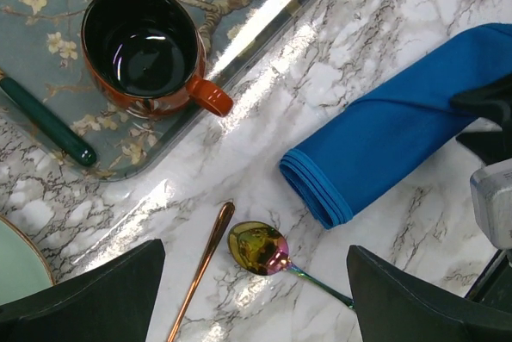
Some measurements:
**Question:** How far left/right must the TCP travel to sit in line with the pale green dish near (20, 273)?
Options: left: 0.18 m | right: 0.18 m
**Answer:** left: 0.18 m

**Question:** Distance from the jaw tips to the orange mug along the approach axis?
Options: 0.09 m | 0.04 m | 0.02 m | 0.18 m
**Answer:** 0.18 m

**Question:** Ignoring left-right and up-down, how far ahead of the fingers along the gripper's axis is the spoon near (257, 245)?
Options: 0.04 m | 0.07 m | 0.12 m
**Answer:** 0.07 m

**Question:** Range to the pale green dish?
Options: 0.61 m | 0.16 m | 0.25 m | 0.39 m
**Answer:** 0.25 m

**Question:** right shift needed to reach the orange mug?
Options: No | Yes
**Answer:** No

